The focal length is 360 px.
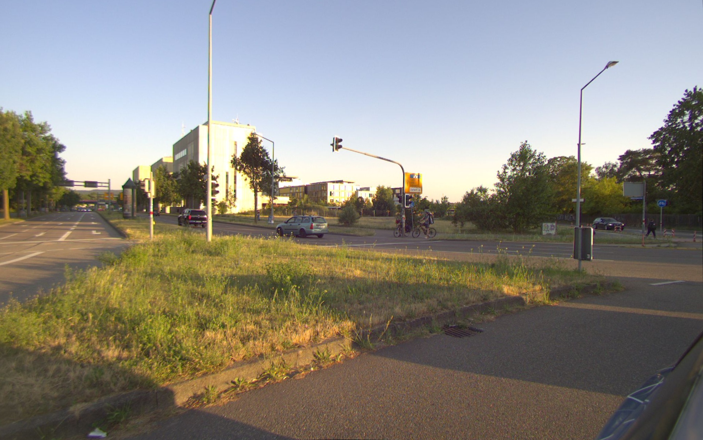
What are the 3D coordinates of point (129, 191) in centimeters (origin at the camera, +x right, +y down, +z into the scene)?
(-2779, -297, 4640)

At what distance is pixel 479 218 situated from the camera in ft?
103

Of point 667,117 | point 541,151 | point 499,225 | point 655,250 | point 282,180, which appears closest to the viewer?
point 655,250

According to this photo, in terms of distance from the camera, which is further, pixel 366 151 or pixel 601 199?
pixel 601 199

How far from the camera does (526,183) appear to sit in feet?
103

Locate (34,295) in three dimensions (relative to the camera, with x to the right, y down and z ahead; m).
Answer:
(-5.56, 1.36, 6.48)

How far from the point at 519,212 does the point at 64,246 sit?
31.3 meters

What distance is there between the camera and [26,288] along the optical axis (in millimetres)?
7296

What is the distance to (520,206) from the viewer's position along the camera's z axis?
101 ft

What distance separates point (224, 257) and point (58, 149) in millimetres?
54004

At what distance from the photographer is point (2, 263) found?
11.0 meters

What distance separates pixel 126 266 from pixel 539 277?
9067 millimetres

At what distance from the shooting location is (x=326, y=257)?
10.4 metres

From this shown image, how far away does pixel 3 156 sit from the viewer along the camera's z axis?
31.8 meters

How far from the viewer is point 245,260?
367 inches

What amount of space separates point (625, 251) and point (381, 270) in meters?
14.3

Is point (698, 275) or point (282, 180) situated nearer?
point (698, 275)

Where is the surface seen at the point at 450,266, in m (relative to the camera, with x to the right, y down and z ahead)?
(2.45, 1.16, 8.59)

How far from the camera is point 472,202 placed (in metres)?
32.6

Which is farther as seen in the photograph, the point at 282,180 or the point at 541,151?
the point at 282,180

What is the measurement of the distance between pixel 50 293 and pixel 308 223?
17928 mm

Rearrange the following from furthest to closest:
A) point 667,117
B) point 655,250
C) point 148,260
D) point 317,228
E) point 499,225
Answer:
point 667,117
point 499,225
point 317,228
point 655,250
point 148,260

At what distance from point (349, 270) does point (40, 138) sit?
5797 cm
